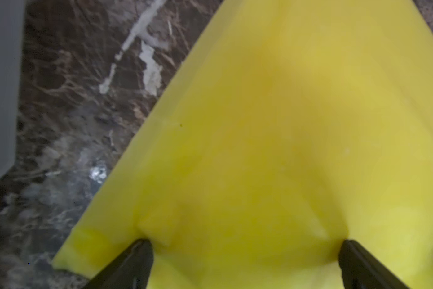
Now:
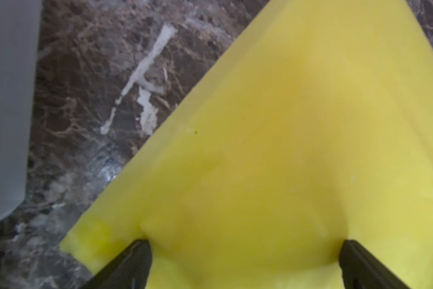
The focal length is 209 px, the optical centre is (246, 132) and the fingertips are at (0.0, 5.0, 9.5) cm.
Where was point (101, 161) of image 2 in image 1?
[100, 123]
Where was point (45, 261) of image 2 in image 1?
[40, 236]
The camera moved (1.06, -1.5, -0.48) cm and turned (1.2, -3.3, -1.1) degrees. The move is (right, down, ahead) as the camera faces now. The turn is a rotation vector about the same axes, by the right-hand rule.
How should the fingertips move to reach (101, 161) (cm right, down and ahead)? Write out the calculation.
In image 1: (100, 123)
Lens distortion: small
With the camera's turn undone = (100, 123) rotated by (-1.2, 3.3, 1.1) degrees = (117, 125)
Parallax in y = 125 - 161 = -36 px
Pixels from centre = 125 - 132 = -7 px
Depth = (focal length * move down - pixels from centre * move ahead) / parallax = (209 * (-1.5) - (-7) * (-0.48)) / (-36) = (-313.5 - 3.36) / (-36) = -316.86 / (-36) = 8.8 cm
Right of the camera = (x - centre x) * depth / focal length = (101 - 246) * 8.8 / 209 = -6.1 cm
Down from the camera = (y - centre y) * depth / focal length = (161 - 132) * 8.8 / 209 = 1.2 cm
From the fingertips = (right, down, depth) - fingertips = (-6.1, 1.2, 8.8) - (0.0, 5.0, 9.5) = (-6.1, -3.8, -0.7) cm
Is that point where the fingertips would close? no
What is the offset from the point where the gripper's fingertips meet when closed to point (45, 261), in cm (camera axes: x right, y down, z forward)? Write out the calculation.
In image 1: (40, 236)
Lens distortion: small
With the camera's turn undone = (40, 236) rotated by (-1.2, 3.3, 1.1) degrees = (59, 232)
Parallax in y = 232 - 261 = -29 px
Pixels from centre = 232 - 132 = 100 px
Depth = (focal length * move down - pixels from centre * move ahead) / parallax = (209 * (-1.5) - 100 * (-0.48)) / (-29) = (-313.5 - (-48)) / (-29) = -265.5 / (-29) = 9.2 cm
Right of the camera ~ -8.9 cm
Down from the camera ~ 5.4 cm
From the fingertips = (right, down, depth) - fingertips = (-8.9, 5.4, 9.2) - (0.0, 5.0, 9.5) = (-8.9, 0.4, -0.3) cm
Is that point where the fingertips would close? no
